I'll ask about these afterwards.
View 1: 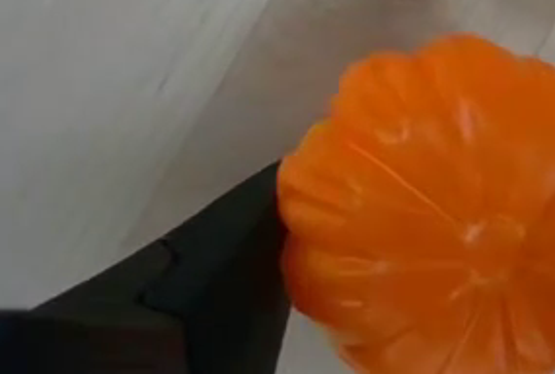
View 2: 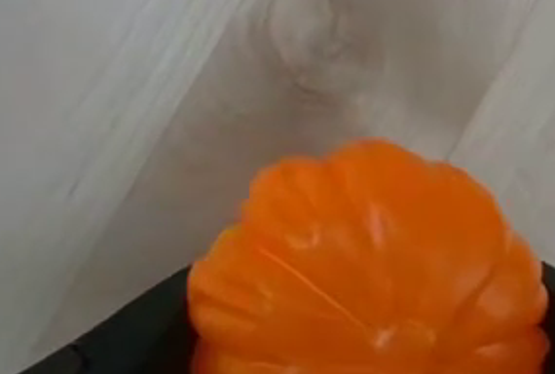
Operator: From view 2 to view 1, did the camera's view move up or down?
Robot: down
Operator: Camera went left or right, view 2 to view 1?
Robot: left
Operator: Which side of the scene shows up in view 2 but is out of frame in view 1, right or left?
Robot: right
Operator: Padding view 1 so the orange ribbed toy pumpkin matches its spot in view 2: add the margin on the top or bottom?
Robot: top
